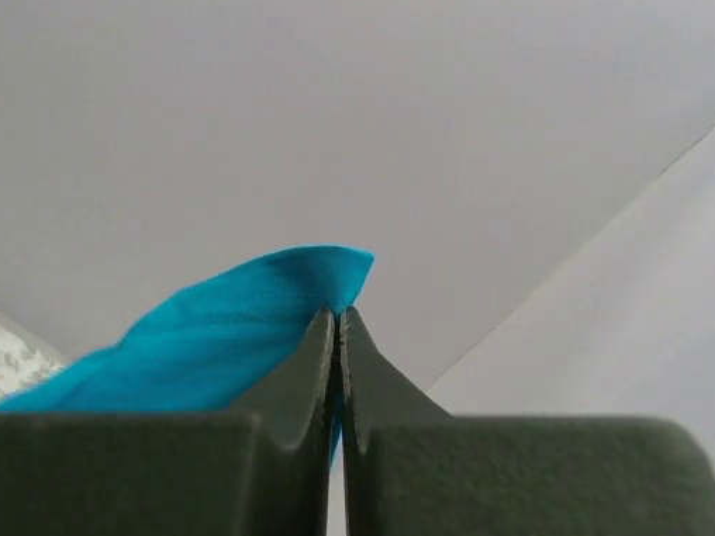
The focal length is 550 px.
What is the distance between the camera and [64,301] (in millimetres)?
787

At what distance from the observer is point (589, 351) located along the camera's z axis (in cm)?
57.8

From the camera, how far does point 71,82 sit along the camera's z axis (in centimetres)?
65.1

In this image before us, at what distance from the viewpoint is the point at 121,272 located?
2.489 feet

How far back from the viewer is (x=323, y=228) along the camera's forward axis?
2.325 feet

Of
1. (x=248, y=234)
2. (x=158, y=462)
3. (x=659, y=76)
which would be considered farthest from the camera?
(x=248, y=234)

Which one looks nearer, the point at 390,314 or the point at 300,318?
the point at 300,318

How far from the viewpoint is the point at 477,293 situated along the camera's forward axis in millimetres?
733

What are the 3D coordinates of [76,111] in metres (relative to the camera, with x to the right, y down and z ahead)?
(-0.348, -0.194, 0.666)

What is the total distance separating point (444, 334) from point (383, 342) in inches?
3.31

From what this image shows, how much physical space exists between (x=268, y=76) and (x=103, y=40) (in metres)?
0.20

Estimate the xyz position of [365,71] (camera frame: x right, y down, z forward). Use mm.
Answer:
(9, -225, 624)

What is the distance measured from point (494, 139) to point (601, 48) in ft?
0.48

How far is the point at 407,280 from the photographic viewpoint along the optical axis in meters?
0.73

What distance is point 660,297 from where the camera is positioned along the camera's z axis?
1.778 ft

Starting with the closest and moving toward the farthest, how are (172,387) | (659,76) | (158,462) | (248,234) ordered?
1. (158,462)
2. (172,387)
3. (659,76)
4. (248,234)

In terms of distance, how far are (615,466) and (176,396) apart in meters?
0.12

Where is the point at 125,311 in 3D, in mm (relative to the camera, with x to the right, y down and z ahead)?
(-333, 63, 787)

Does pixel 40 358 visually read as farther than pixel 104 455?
Yes

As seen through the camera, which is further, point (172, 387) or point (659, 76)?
point (659, 76)

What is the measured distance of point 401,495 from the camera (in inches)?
1.26

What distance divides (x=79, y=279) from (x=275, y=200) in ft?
1.03

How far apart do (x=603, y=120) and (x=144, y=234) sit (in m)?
0.59
